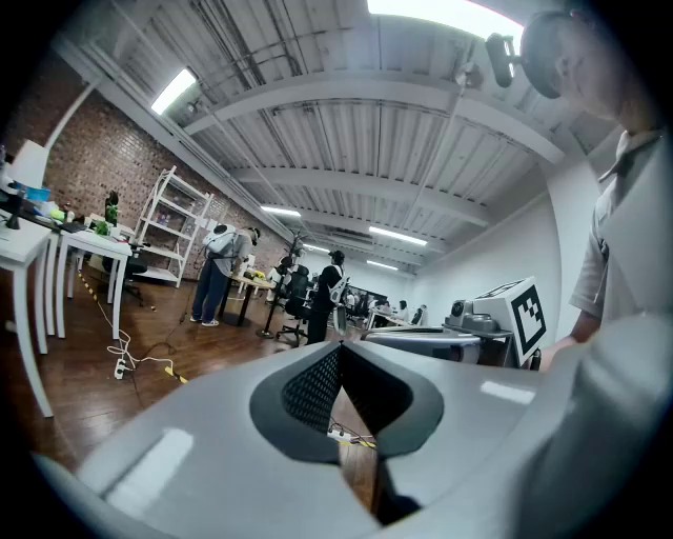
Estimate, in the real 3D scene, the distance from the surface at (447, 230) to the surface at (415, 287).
2.35m

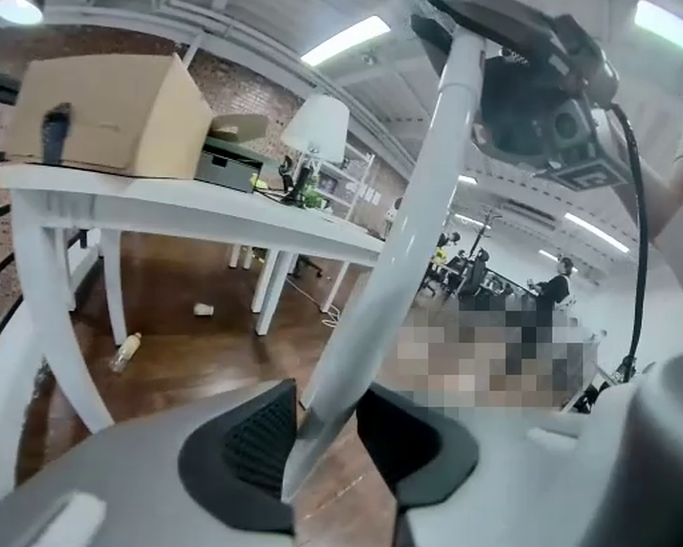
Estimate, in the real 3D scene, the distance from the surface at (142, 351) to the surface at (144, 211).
0.85m

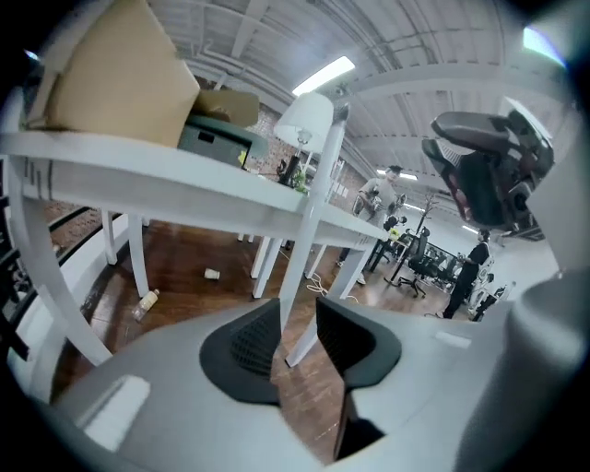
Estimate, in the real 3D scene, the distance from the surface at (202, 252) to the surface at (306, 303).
1.04m

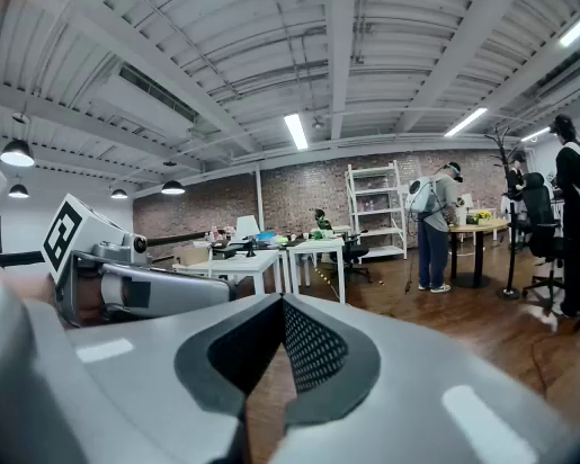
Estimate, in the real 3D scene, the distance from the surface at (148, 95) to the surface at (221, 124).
1.21m

